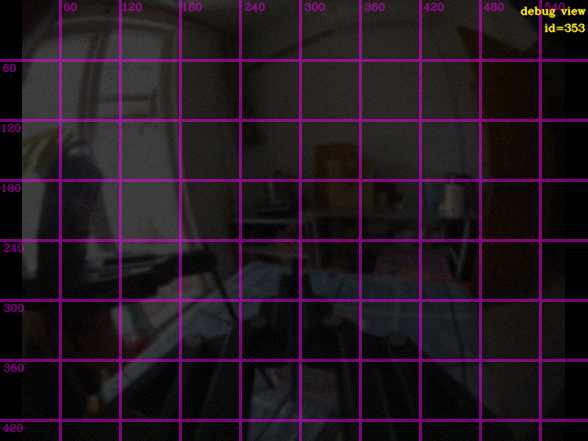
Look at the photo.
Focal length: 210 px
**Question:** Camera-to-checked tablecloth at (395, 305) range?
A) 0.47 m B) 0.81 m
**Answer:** A

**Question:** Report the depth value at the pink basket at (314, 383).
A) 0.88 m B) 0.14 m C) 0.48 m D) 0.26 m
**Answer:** D

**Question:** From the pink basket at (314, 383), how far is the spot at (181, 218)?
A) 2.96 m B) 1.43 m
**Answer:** B

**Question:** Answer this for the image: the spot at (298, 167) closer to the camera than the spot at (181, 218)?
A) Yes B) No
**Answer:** B

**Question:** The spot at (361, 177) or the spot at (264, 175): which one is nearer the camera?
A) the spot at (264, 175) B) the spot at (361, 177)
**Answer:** B

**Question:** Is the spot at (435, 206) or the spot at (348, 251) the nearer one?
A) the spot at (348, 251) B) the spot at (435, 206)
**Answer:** B

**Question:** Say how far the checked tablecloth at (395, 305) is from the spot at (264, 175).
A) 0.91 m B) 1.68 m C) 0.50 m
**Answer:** B

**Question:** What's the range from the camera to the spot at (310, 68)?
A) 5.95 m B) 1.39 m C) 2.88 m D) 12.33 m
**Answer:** B

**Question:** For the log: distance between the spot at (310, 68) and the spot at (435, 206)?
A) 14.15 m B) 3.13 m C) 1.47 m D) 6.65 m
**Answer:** C

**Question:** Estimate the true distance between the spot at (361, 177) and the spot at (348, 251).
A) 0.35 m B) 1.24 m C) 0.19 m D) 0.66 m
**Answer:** D

